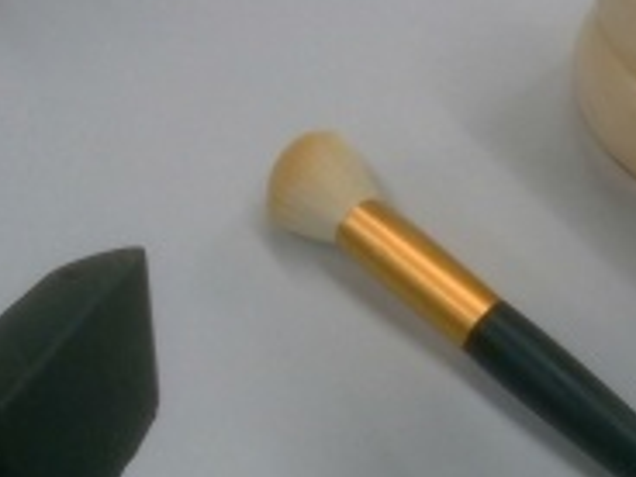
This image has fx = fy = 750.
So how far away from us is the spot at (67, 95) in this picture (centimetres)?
Depth: 26.9 centimetres.
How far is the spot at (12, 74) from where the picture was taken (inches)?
10.9 inches or so.
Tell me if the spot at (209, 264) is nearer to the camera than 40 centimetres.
Yes.
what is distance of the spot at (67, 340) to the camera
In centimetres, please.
7.7 centimetres from the camera.
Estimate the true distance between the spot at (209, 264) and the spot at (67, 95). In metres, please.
Estimated: 0.093 metres.
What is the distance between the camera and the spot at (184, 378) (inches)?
Maybe 7.9 inches.
